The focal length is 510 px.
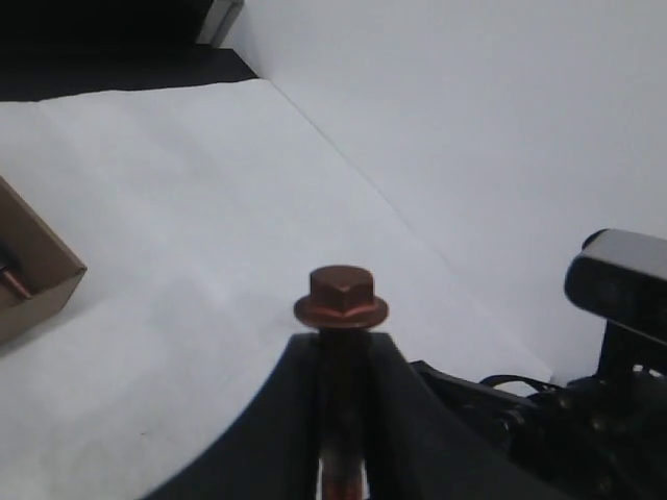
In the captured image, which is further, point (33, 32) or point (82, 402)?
point (33, 32)

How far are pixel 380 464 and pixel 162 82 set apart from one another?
1.872 ft

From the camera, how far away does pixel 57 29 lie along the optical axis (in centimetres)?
52.2

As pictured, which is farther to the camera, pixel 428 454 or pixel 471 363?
pixel 471 363

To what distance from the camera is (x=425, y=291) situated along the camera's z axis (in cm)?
59.3

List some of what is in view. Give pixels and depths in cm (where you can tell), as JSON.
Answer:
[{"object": "cardboard box", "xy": [41, 288]}, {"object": "bolt", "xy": [341, 296], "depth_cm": 9.8}]

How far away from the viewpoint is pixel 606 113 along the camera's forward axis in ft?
1.59

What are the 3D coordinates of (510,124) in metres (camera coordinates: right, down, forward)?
(0.182, -0.107, 0.535)

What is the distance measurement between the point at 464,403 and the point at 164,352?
0.835 ft

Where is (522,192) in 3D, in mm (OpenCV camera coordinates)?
(200, -38, 549)

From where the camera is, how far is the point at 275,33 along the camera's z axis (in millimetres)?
661

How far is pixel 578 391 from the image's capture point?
184mm

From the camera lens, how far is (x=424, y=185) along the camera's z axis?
60.9cm

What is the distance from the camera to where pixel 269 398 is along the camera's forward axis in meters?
0.09

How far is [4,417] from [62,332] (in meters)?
0.06

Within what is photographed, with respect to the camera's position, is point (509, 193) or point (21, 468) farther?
point (509, 193)

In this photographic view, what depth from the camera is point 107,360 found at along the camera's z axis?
34.7 centimetres

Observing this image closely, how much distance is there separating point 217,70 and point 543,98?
39.7 cm
